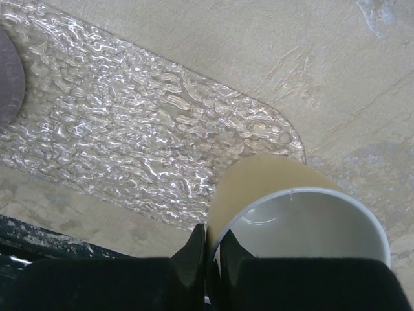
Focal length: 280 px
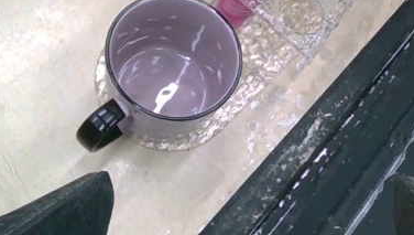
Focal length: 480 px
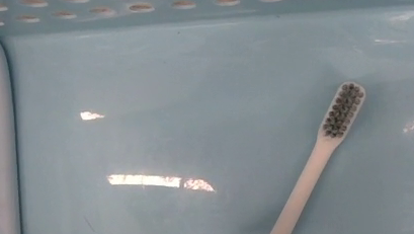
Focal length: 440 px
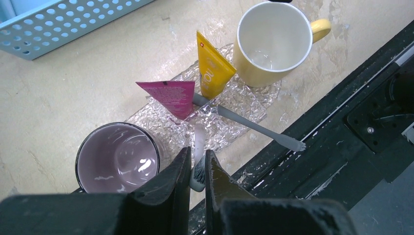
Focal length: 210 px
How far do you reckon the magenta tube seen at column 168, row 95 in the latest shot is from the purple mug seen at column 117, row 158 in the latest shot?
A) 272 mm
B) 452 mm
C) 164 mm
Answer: C)
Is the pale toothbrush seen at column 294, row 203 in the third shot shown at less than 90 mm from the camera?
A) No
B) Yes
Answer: A)
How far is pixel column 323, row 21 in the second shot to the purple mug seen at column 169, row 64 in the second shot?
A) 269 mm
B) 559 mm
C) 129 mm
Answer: C)
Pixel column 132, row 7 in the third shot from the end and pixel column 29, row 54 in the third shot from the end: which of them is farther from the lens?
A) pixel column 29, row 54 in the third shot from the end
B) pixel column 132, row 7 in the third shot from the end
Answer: A)
